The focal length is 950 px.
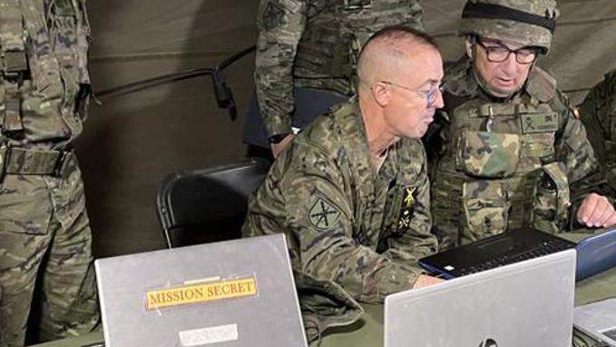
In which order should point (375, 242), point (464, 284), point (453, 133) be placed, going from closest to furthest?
1. point (464, 284)
2. point (375, 242)
3. point (453, 133)

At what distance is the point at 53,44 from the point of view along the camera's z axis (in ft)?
7.14

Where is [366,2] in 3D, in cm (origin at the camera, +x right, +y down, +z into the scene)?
(18, -52, 290)

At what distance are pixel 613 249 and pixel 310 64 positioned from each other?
4.13 ft

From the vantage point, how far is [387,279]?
5.98ft

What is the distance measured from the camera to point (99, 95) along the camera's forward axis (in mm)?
3061

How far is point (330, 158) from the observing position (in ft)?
6.71

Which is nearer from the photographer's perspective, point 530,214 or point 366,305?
point 366,305

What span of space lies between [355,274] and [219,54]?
61.3 inches

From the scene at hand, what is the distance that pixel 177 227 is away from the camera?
218 centimetres

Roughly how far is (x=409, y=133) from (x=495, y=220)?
636 millimetres

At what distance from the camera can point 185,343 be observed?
1472mm

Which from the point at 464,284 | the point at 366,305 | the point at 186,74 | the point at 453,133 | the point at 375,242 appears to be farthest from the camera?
the point at 186,74

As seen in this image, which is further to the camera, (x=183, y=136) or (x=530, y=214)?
(x=183, y=136)

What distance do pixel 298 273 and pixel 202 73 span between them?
156 cm

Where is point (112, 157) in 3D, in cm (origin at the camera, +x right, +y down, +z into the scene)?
(-66, -5, 318)

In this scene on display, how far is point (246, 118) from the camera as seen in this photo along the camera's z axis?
3.29 metres

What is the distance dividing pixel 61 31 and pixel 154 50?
0.93 m

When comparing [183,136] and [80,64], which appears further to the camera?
[183,136]

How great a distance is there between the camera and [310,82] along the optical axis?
2.98 metres

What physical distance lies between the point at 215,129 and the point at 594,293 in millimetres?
1676

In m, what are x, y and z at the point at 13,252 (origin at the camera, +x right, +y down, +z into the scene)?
(-0.68, 0.18, 2.19)

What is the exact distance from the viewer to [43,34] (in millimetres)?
2139
